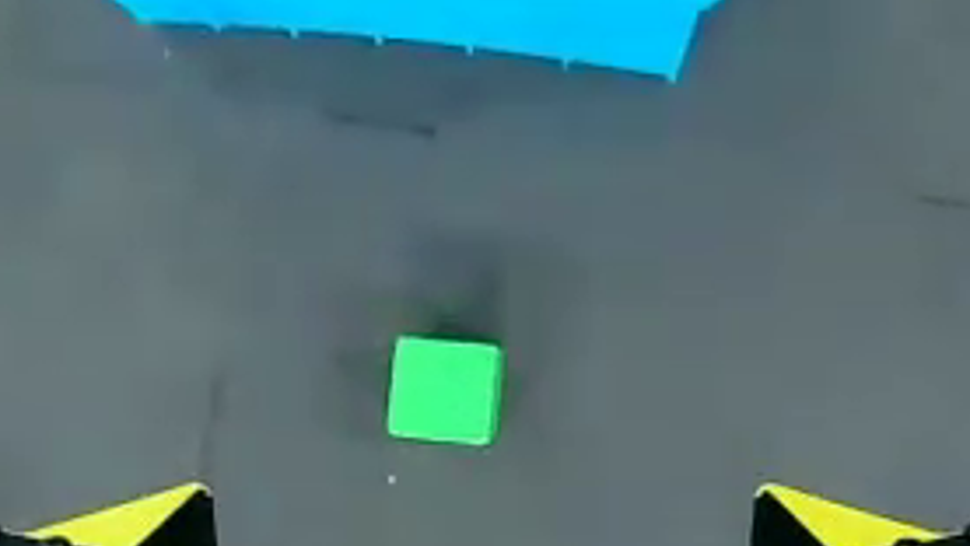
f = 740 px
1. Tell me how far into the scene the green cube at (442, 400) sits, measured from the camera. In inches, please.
Approximately 8.1 in.
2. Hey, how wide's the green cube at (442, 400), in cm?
roughly 3.1 cm
